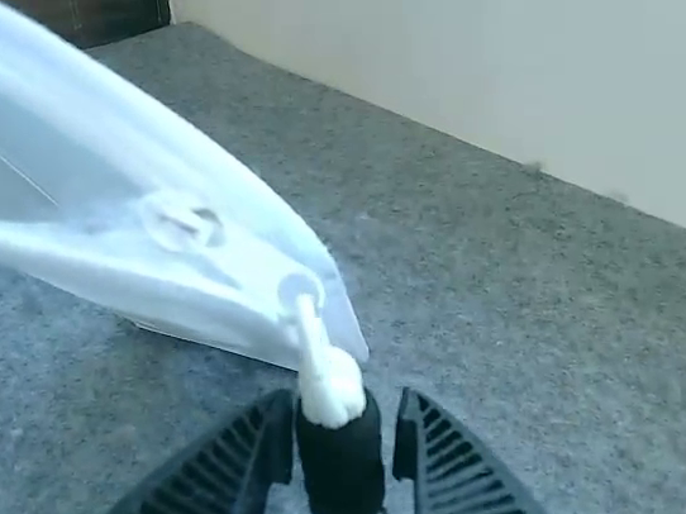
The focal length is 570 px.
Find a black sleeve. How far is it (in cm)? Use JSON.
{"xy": [337, 456], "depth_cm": 11.7}
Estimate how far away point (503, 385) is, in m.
0.283
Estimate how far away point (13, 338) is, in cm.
28.9
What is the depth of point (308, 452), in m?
0.119
